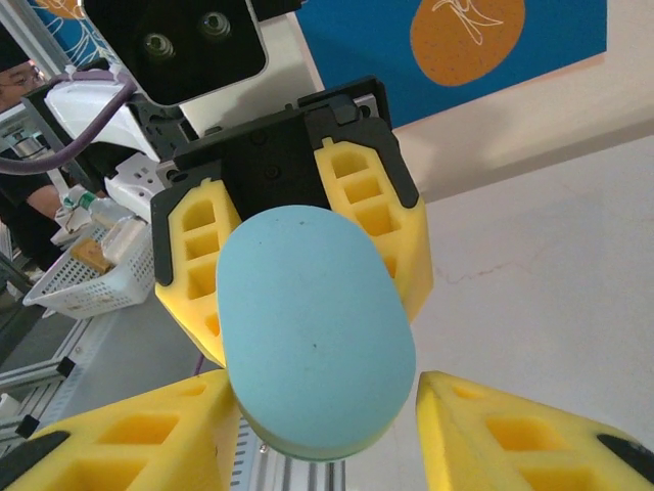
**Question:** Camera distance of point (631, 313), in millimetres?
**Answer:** It's 409 mm away.

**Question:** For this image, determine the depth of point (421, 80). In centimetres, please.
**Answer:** 63 cm or so.

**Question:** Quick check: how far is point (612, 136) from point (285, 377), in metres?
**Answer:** They're about 0.80 m apart.

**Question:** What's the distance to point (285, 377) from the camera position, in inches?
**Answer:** I'd say 3 in.

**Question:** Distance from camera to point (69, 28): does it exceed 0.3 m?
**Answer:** yes

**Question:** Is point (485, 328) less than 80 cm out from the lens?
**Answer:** yes

